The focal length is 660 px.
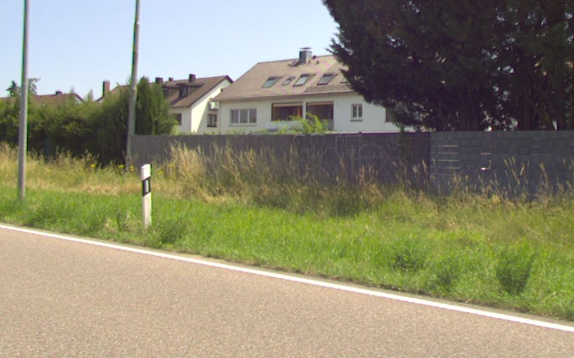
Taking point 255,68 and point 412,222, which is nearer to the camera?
point 412,222

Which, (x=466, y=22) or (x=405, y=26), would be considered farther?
(x=405, y=26)

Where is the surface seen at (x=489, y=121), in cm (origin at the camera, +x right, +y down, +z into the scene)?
(661, -180, 2127)

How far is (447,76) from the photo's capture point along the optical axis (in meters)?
15.6

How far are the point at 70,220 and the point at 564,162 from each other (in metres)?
11.6

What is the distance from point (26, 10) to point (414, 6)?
861 cm

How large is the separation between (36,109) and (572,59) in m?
30.3

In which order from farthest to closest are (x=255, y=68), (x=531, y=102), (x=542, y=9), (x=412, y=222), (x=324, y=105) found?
(x=255, y=68) → (x=324, y=105) → (x=531, y=102) → (x=542, y=9) → (x=412, y=222)

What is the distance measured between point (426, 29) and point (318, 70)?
47901 millimetres

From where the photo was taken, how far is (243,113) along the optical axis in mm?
65141

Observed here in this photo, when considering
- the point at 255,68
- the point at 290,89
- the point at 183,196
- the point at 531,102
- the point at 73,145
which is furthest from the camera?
the point at 255,68

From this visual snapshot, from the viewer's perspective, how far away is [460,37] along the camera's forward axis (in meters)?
14.7

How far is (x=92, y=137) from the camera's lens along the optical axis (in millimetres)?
31368

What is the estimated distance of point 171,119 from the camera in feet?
101

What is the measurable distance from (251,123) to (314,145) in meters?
49.1

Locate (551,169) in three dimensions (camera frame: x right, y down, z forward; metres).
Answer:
(6.69, -0.25, 16.49)

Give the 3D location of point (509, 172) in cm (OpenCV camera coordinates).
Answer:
(587, -18, 1723)

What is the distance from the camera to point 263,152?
23608mm

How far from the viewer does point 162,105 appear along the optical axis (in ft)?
99.5

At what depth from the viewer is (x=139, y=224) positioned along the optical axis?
433 inches

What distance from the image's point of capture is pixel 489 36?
571 inches

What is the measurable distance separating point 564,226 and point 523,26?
25.0ft

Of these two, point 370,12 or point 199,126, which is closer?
point 370,12
